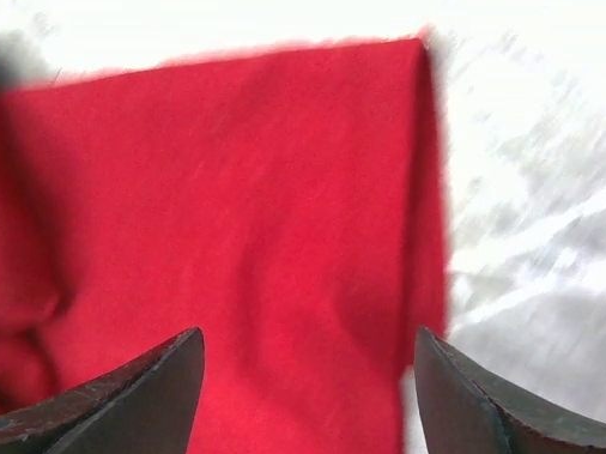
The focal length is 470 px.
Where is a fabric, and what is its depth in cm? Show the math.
Pixel: (248, 200)
Opposite edges: (24, 315), (442, 281)
Span in pixels = sqrt((442 - 24)^2 + (315 - 281)^2) = 419 px
Real span ≈ 19.2 cm
Depth = focal length * real span / span in pixels = 470 * 19.2 / 419 = 21.5 cm
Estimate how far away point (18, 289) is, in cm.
20.9
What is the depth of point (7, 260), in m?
0.203
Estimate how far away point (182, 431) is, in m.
0.127
